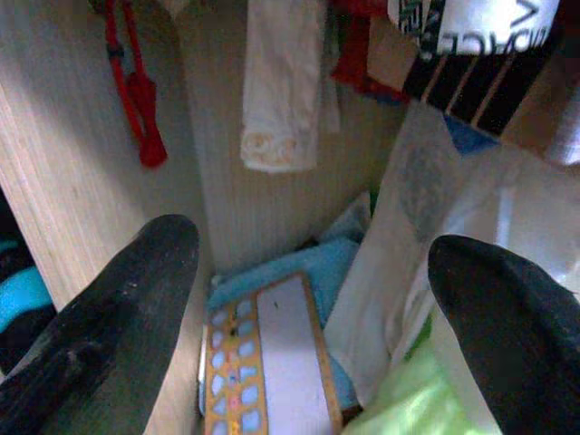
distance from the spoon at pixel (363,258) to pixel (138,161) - spoon not visible
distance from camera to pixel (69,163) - 28 centimeters
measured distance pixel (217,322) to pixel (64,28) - 48 centimeters
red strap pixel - (136,90)
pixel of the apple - no apple in this image
